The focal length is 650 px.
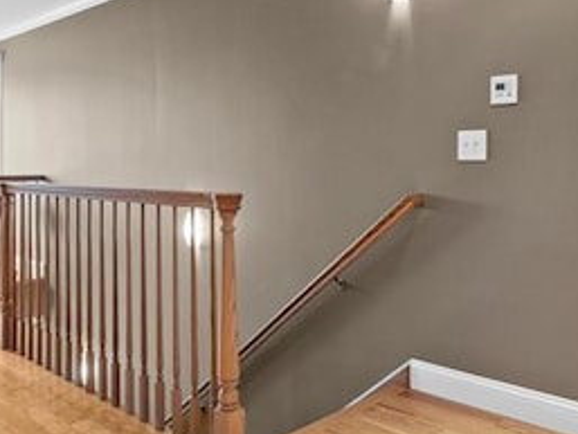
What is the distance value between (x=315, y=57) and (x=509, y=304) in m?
1.62

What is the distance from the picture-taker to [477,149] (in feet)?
8.90

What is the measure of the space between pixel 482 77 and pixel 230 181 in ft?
6.05

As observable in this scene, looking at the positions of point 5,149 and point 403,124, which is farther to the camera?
point 5,149

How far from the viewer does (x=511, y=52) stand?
8.48 ft

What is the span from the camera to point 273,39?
12.0ft

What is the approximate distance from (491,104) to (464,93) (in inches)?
5.5

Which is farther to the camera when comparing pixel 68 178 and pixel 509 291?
pixel 68 178

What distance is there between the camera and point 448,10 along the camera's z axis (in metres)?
2.78

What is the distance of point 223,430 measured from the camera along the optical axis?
7.38 ft

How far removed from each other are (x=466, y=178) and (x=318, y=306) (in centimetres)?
112

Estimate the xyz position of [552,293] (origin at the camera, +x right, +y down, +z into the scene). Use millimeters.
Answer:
(1027, 288, 2531)

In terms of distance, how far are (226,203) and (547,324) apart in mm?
1352

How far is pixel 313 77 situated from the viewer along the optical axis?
344 cm

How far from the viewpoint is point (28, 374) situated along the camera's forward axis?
129 inches

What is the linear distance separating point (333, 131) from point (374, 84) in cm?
35

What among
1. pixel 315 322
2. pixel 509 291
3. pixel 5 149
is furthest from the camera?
pixel 5 149

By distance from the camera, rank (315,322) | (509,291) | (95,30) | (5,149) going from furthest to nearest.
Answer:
(5,149), (95,30), (315,322), (509,291)

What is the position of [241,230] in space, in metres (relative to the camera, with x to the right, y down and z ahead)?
(-0.28, 0.07, 4.01)

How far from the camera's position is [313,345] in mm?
3516

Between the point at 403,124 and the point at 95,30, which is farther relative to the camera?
the point at 95,30

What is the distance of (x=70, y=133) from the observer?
563 centimetres

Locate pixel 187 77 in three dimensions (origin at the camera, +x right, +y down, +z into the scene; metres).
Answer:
(-0.68, -0.95, 4.34)
